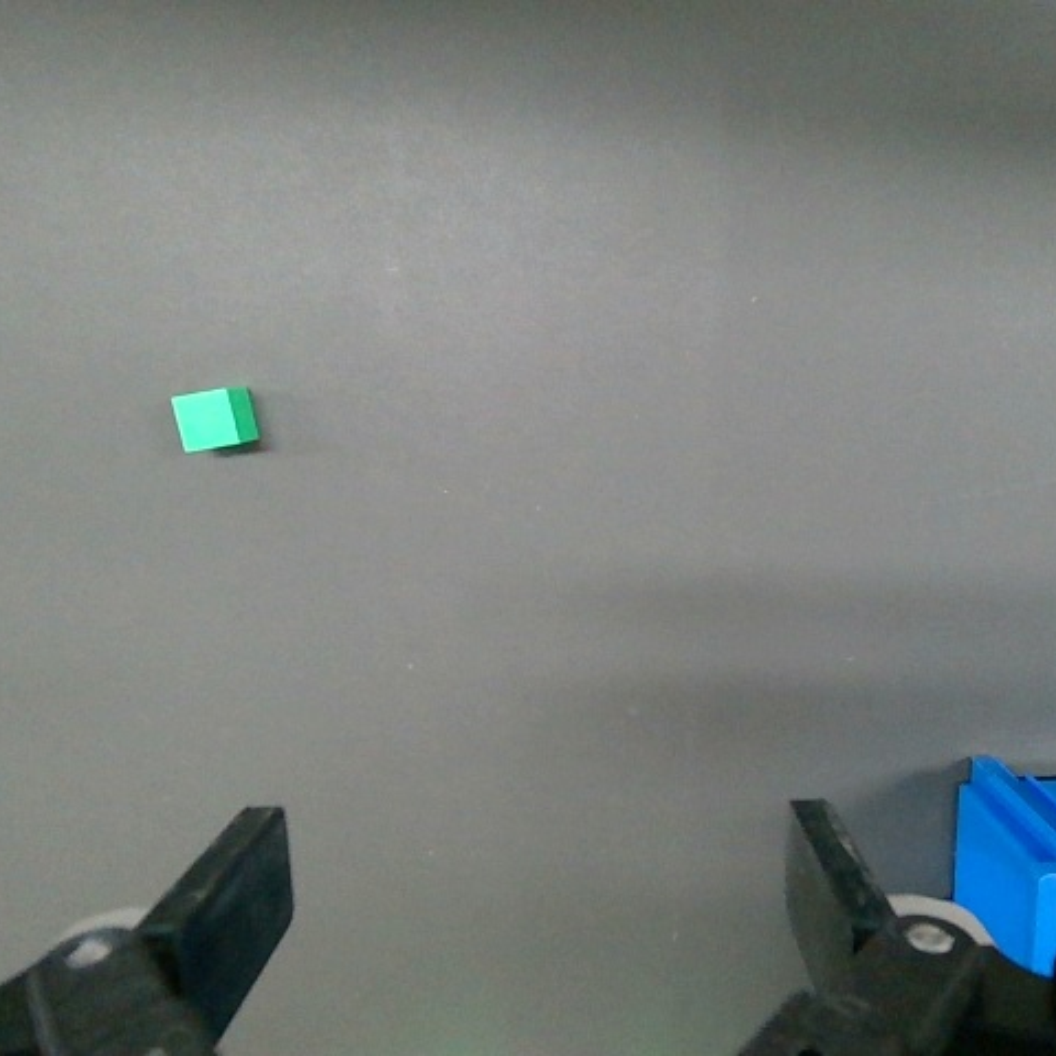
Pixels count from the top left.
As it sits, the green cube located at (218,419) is 1.3 inches tall.
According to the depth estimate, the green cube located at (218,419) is 21.0 inches from the camera.
